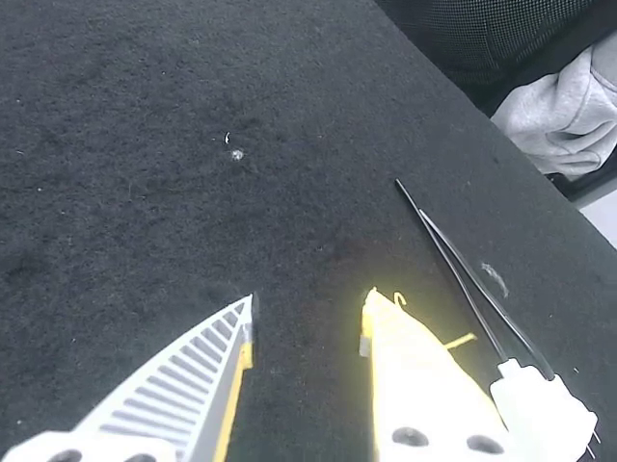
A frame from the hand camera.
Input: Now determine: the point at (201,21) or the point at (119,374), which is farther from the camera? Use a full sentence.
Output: Comparing how far the point at (201,21) and the point at (119,374) are from the camera, the farther is the point at (201,21).
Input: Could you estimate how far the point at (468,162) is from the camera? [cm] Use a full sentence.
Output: The point at (468,162) has a depth from the camera of 33.5cm.
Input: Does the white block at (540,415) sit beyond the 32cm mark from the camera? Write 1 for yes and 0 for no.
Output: 0
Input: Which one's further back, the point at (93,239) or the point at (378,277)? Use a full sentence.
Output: Of the point at (93,239) and the point at (378,277), the camera is farther from the point at (378,277).
